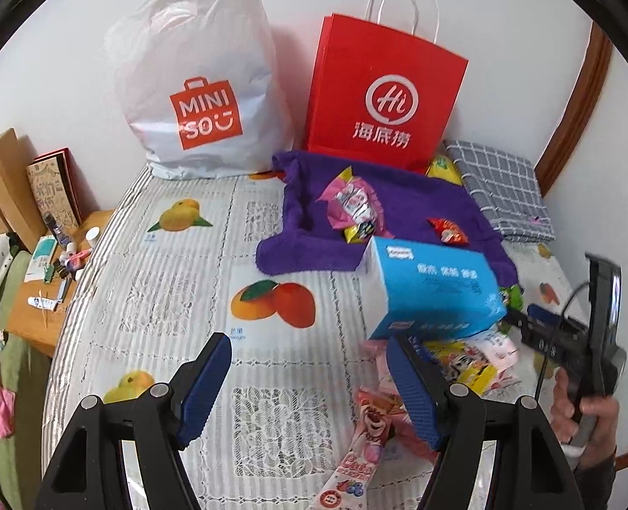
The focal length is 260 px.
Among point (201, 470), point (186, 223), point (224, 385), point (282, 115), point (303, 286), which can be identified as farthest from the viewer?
point (282, 115)

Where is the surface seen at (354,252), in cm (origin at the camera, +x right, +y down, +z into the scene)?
(4.3, -0.3, 27.8)

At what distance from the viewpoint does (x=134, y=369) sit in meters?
0.18

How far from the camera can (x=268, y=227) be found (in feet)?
1.05

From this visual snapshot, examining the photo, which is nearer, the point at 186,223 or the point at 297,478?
the point at 297,478

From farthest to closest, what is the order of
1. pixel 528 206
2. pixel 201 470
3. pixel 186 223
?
pixel 528 206 > pixel 186 223 > pixel 201 470

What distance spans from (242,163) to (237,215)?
0.10 meters

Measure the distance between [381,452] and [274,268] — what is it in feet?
0.65

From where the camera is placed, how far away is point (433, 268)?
0.24 m

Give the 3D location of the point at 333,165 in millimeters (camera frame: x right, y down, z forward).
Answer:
(32, -146, 412)

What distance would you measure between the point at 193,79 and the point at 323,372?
36.4 cm

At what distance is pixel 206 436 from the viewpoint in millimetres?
155

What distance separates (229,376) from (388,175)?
1.276 feet

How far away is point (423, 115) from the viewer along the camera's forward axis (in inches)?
14.09

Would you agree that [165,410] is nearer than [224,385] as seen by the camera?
Yes

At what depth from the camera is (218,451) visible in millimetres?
149

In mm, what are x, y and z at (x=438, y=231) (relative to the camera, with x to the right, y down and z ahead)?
(186, -36, 362)

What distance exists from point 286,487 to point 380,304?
0.564ft

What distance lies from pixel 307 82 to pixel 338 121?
4.70 inches

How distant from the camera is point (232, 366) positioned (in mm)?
201

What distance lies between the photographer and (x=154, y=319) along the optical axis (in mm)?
214

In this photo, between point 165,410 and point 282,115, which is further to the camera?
point 282,115

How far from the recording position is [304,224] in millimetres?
290
